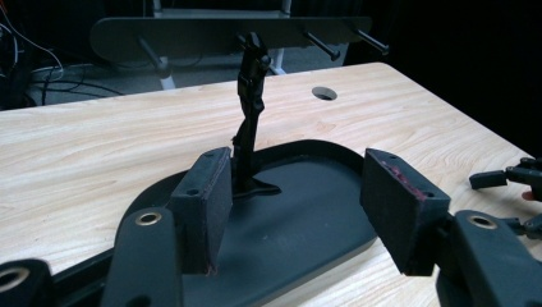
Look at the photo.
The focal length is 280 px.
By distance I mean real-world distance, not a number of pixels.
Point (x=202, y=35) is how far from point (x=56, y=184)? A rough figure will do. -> Roughly 25 centimetres.
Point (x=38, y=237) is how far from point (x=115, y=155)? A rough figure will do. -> Roughly 12 centimetres.
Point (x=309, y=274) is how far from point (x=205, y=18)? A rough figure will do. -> Roughly 22 centimetres.
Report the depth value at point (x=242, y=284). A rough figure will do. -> Somewhere near 25 centimetres.
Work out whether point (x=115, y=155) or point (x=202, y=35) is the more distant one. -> Point (x=115, y=155), by depth.
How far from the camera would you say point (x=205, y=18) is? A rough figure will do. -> Close to 18 centimetres.
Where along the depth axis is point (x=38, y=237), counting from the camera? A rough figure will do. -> It's 26 centimetres away.
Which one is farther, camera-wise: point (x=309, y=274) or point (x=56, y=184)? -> Looks like point (x=56, y=184).
